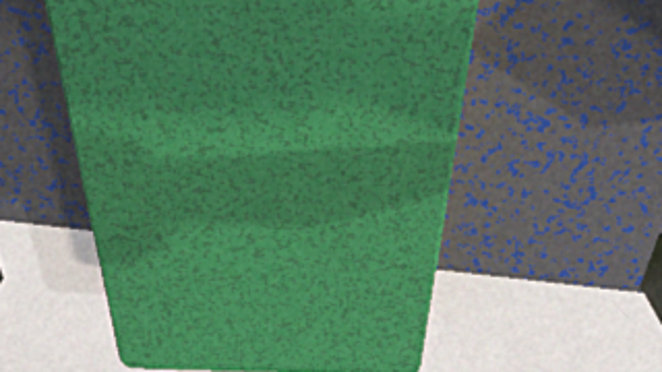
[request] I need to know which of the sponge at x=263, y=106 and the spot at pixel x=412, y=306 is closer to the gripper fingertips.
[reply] the sponge at x=263, y=106
